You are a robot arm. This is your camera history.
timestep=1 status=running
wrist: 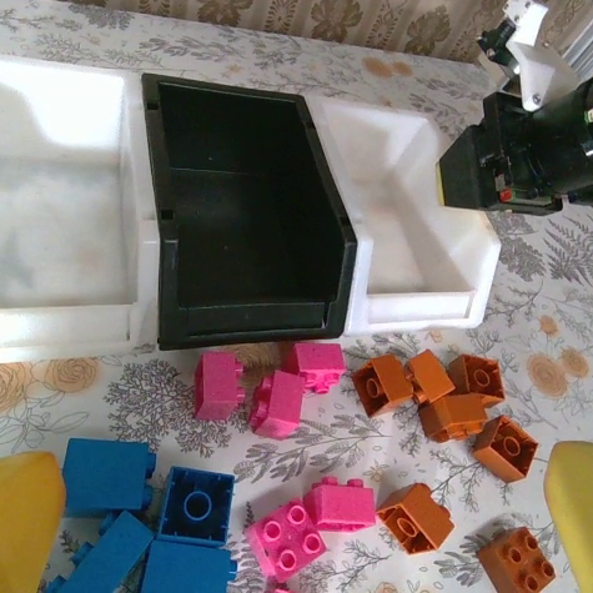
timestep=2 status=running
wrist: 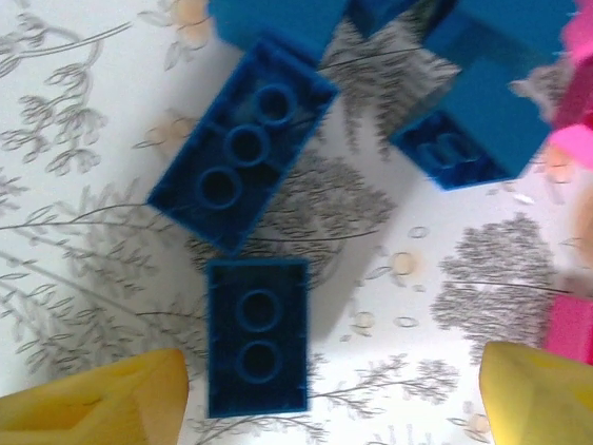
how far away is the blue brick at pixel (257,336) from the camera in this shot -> 132 millimeters
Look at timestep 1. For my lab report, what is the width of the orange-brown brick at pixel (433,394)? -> 24 millimeters
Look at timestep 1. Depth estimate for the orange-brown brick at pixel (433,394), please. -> 324 millimeters
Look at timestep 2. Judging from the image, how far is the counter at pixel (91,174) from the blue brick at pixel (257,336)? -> 80 millimeters
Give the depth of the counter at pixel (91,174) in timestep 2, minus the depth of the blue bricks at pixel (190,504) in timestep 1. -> -93 millimeters
